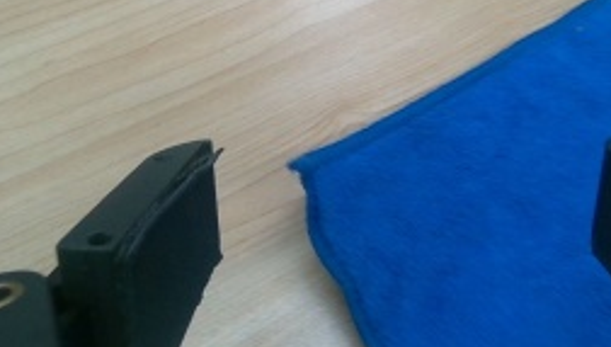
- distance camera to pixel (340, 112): 8 in
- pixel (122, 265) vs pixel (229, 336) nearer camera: pixel (122, 265)
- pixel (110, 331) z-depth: 3 in
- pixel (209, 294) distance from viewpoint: 7 in
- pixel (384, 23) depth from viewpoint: 9 in
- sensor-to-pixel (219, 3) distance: 9 in
